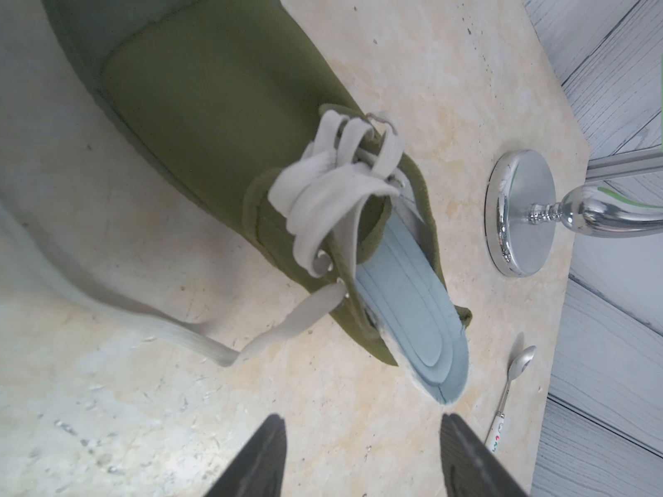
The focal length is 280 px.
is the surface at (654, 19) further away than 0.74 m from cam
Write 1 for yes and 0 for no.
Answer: 0
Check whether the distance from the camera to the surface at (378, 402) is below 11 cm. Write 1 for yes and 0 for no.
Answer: 0
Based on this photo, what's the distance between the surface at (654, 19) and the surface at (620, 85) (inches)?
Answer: 3.5 in
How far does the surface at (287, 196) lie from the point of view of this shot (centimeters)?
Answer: 9.4 cm
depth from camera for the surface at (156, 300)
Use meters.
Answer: 0.145 m
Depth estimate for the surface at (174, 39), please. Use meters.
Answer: 0.114 m
